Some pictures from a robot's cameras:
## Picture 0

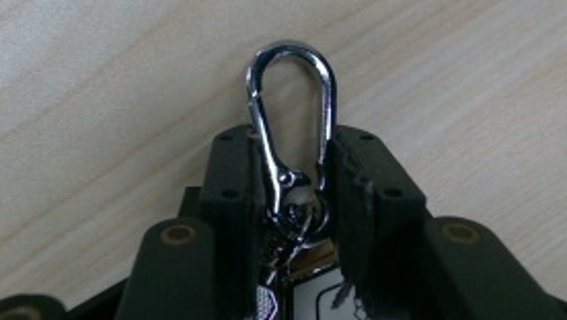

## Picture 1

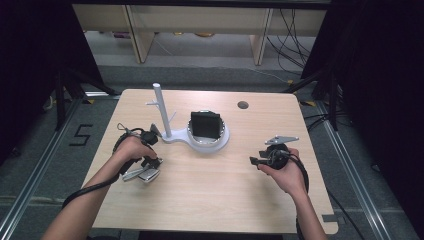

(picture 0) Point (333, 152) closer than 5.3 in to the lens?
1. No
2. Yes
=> 2
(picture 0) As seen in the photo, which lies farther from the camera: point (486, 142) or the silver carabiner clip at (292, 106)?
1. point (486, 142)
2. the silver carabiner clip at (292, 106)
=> 1
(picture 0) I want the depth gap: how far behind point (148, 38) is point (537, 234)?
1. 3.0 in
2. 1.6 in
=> 2
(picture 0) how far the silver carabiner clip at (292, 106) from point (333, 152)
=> 0.5 in
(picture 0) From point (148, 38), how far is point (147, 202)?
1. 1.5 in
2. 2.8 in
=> 1
